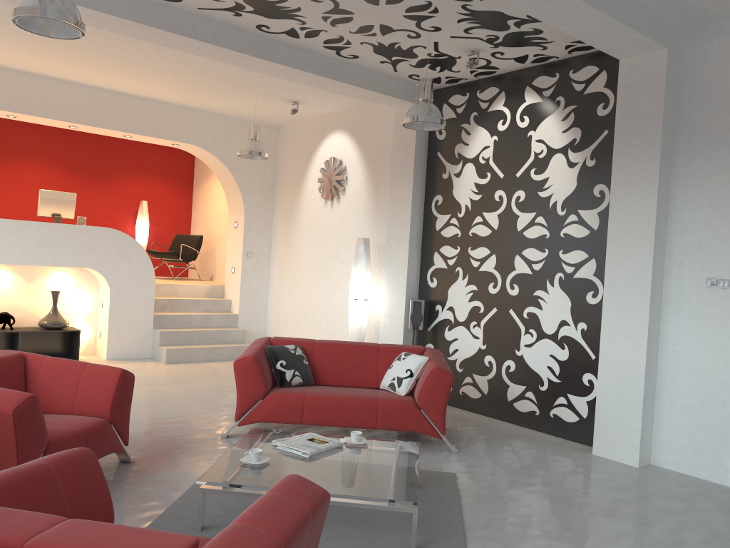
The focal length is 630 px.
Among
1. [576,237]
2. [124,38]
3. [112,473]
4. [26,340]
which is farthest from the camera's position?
[26,340]

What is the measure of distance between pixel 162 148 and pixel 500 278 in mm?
7735

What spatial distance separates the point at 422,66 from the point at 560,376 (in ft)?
10.9

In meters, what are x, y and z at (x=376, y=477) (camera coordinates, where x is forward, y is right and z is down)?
(3.52, 0.06, 1.13)

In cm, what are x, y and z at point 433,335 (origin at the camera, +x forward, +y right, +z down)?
(706, 77, 68)

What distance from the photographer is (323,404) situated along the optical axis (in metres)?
5.06

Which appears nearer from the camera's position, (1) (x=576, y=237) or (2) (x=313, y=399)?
(2) (x=313, y=399)

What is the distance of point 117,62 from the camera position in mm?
6907

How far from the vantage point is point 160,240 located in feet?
38.6

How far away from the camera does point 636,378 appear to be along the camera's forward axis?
16.6 feet

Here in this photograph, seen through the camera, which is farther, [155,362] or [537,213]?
[155,362]

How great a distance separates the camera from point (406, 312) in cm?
717

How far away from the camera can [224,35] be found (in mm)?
5590

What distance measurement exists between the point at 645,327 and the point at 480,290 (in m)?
1.88

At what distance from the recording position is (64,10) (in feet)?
11.5

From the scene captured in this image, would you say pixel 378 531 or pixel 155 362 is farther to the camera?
pixel 155 362

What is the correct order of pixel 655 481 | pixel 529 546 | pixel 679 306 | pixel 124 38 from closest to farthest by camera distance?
pixel 529 546 < pixel 655 481 < pixel 679 306 < pixel 124 38

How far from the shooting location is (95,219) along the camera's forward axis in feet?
36.1

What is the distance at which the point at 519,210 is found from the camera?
6.23 metres

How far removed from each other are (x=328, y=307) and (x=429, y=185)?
2.37m

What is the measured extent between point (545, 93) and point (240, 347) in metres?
5.34

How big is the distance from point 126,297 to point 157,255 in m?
2.38

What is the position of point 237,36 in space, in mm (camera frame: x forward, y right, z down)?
(5666, -1140, -2131)
